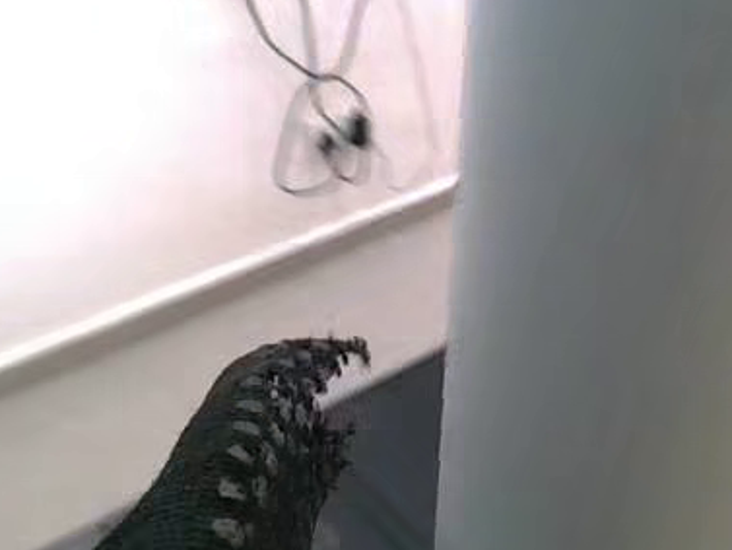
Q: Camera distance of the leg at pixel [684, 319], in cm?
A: roughly 5.0 centimeters
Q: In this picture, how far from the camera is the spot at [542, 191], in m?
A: roughly 0.053 meters
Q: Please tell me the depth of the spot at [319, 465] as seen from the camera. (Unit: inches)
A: roughly 3.4 inches
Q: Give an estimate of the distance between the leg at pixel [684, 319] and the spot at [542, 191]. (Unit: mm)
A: roughly 13 millimeters
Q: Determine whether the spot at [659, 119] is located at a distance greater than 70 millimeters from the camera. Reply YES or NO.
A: NO
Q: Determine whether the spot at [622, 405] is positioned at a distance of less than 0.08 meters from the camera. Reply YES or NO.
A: YES
